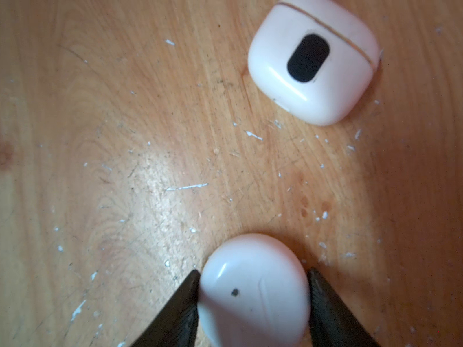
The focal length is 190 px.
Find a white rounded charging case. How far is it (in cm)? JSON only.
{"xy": [253, 305], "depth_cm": 7.7}
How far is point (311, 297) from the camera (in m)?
0.09
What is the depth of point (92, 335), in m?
0.10
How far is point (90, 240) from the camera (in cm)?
10.5
